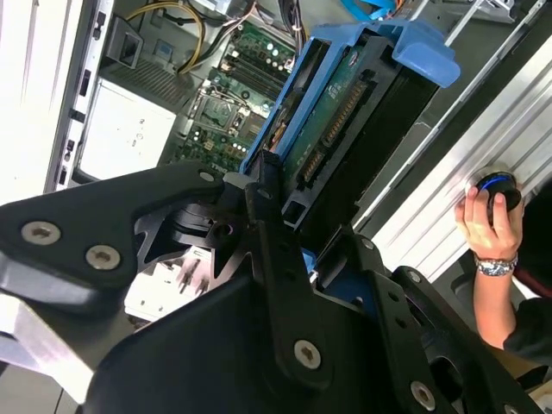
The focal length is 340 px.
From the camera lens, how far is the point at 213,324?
2.72 inches

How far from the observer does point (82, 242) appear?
68mm

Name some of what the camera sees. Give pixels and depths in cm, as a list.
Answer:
- disk [332,129]: 12.1 cm

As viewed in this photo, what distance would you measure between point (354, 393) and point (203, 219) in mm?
65

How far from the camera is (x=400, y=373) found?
7.0 centimetres

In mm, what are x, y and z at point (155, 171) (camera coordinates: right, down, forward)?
(-35, -10, 100)

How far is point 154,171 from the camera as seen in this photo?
0.100 m

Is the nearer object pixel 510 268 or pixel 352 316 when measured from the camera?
pixel 352 316

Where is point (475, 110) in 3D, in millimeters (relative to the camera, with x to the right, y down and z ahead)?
(192, -90, 323)

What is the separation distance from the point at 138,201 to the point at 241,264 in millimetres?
32

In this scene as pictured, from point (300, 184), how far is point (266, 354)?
0.075 meters

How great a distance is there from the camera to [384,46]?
108 mm

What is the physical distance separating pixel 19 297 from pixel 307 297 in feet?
0.187

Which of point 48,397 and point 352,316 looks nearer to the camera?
point 352,316

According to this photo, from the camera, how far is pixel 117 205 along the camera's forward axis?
81mm

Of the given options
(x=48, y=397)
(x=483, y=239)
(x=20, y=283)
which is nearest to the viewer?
(x=20, y=283)

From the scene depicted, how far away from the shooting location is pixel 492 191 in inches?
20.30

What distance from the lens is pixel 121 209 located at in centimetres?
8.1
